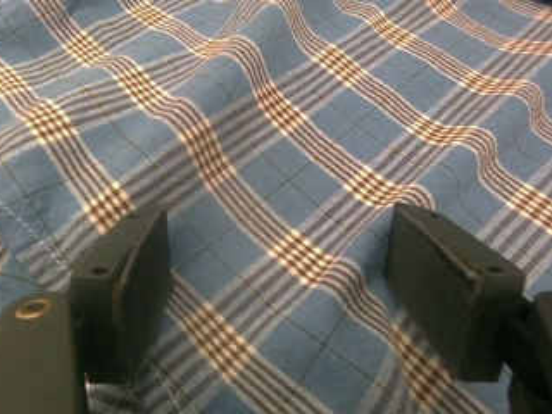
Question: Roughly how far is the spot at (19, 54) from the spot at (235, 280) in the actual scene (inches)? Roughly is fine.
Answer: 6

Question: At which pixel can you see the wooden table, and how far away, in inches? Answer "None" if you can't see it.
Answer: None

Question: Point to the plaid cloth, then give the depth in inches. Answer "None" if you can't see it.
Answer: (292, 130), 6 inches

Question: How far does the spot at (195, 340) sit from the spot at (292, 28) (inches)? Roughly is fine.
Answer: 6

